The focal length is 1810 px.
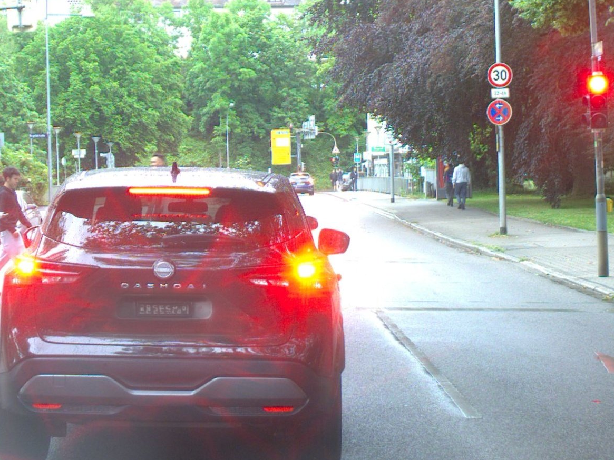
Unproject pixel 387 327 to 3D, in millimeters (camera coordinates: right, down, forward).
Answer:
(856, 1035, 19237)

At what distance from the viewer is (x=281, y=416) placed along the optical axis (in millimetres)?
8840

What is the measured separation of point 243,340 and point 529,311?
1328cm

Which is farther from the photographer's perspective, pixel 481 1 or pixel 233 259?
pixel 481 1

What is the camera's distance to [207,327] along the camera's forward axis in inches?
348

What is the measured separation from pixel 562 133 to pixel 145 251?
48964 millimetres

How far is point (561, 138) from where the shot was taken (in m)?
56.6

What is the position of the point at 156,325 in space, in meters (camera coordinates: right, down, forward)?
(-0.73, 0.46, 8.78)

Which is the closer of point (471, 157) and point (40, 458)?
point (40, 458)

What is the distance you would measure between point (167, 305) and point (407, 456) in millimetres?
2117

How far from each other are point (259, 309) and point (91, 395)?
0.91 metres

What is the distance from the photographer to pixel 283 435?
351 inches

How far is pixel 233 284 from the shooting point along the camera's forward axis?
8.83 m

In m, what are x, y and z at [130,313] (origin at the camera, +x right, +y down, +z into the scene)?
(-0.86, 0.41, 8.81)

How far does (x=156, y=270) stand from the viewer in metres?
8.80

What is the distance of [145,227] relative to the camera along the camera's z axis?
888 centimetres

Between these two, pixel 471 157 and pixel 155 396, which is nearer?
pixel 155 396

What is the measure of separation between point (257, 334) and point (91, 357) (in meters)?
0.82

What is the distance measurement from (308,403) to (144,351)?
0.84 m

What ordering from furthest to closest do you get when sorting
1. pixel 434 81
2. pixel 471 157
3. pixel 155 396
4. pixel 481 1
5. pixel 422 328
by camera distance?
pixel 471 157, pixel 434 81, pixel 481 1, pixel 422 328, pixel 155 396

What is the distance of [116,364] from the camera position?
28.8 feet

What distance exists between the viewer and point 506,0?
47507mm

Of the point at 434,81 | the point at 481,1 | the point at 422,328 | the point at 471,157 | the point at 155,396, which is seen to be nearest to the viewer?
the point at 155,396
